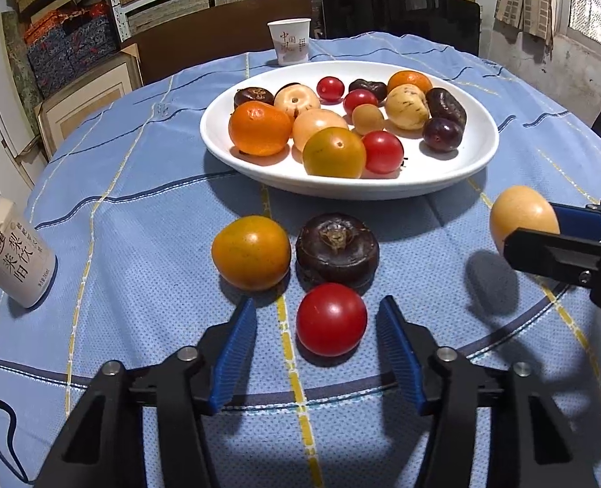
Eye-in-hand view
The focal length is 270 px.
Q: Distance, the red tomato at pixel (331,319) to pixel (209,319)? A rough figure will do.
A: 3 inches.
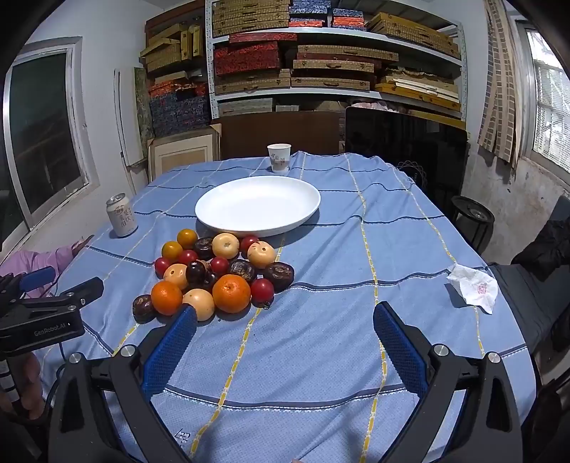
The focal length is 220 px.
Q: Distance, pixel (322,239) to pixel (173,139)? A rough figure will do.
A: 61 inches.
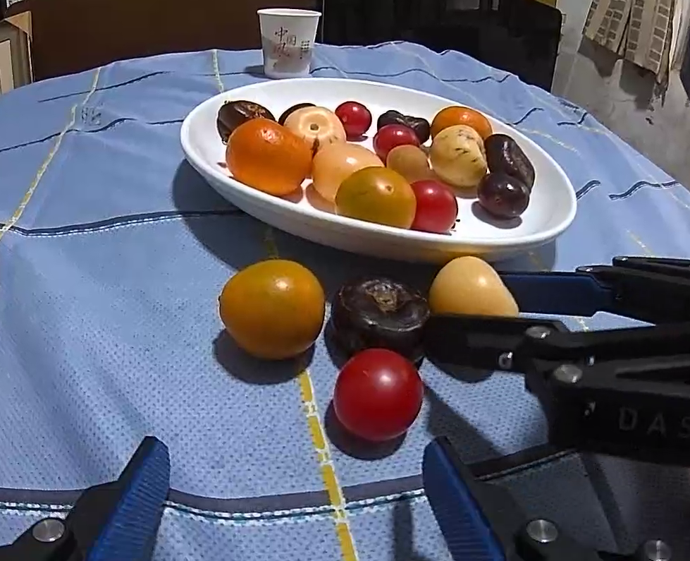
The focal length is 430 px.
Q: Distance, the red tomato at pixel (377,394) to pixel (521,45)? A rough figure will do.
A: 68 inches.
